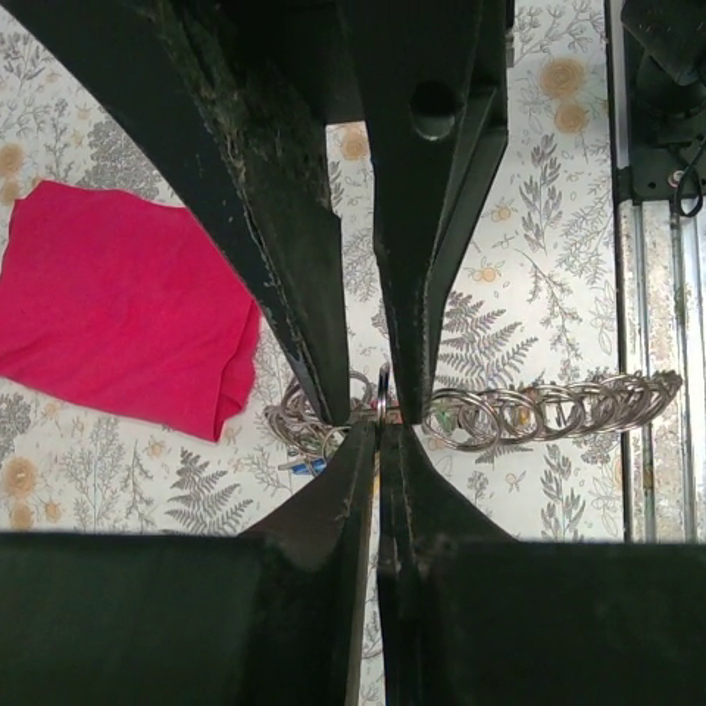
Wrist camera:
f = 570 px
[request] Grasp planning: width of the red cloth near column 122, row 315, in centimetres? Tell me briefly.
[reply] The width of the red cloth near column 122, row 315 is 21.5 cm.
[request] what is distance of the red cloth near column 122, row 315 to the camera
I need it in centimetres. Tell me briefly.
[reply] The red cloth near column 122, row 315 sits 56.9 cm from the camera.
